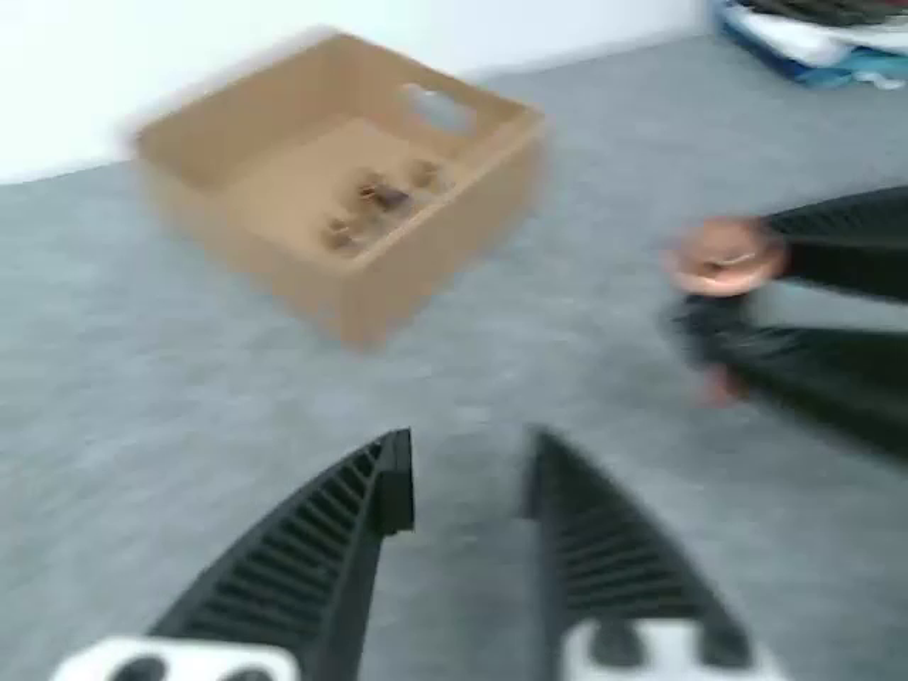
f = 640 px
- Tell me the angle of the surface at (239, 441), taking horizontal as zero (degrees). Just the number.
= 0
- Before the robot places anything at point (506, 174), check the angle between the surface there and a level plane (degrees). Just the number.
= 90
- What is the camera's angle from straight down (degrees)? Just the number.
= 40
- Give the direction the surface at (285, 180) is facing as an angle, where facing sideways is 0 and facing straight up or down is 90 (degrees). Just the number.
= 89
